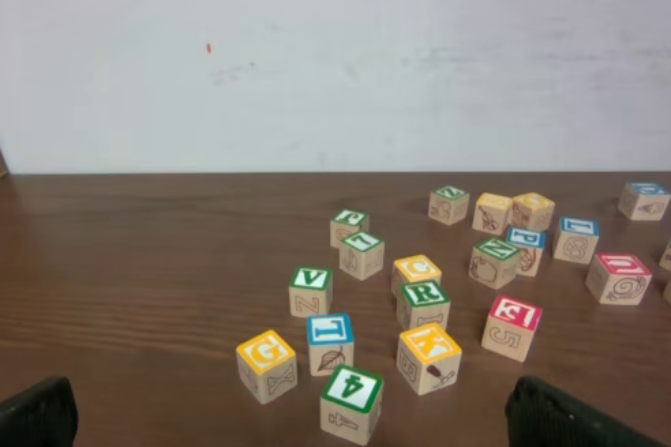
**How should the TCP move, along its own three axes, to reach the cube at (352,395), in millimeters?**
right: 38, down: 120, forward: 122

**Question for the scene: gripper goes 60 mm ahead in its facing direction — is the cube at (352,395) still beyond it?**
Yep.

